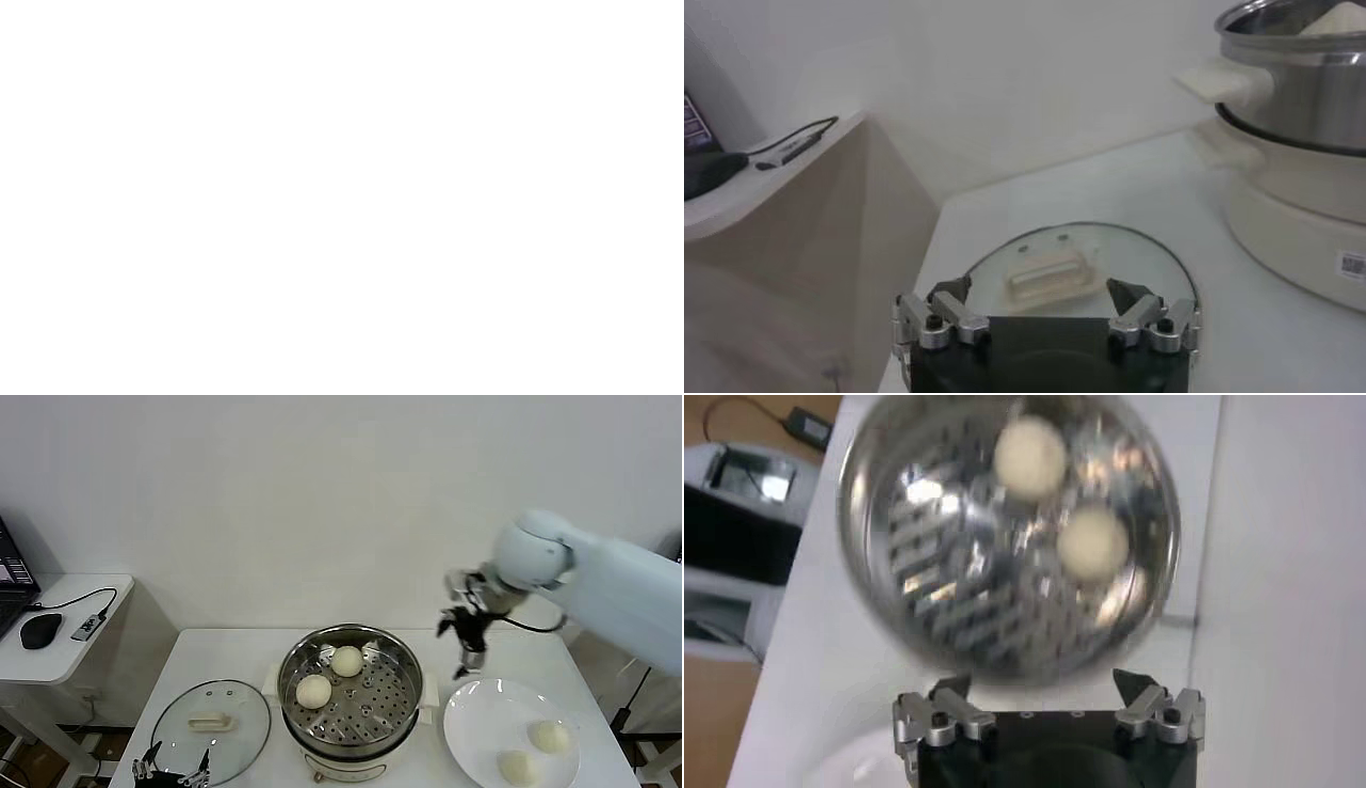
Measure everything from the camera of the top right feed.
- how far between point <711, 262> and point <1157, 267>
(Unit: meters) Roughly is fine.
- around 0.97 meters
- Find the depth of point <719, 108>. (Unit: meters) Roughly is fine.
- around 0.63 meters
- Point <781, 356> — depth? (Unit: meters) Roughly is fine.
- around 0.97 meters
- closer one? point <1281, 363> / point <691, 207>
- point <1281, 363>
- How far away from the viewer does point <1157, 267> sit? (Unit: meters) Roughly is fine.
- around 0.39 meters
